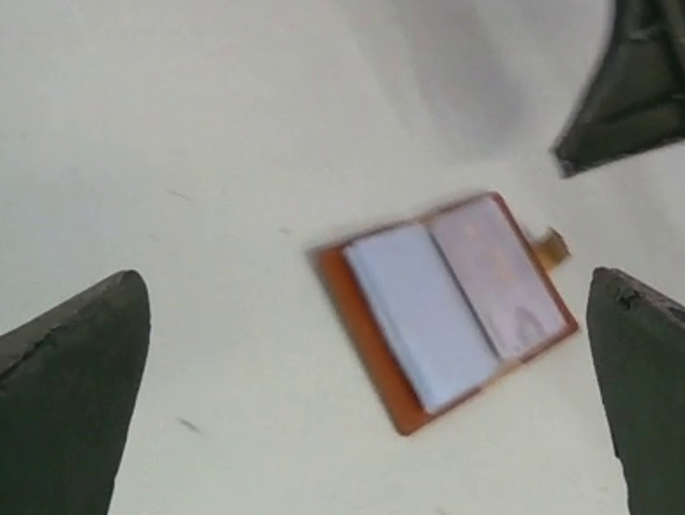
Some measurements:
1. The spot at <228, 101> nearer to the lens than the spot at <485, 187>? True or false?
true
2. how far is the spot at <564, 6> from the spot at <567, 434> in real life
(in centimetres) No need to be exact.
roughly 41 cm
3. Need depth of the spot at <567, 434> from the camera. (in centimetres) No need to be exact.
roughly 44 cm
4. Checking: how far is the spot at <228, 101> from the spot at <485, 187> (centimetres)? No need to be exact.
roughly 18 cm
5. What's the range from the camera to the spot at <640, 267> (centimetres)? No need to be exact.
roughly 55 cm
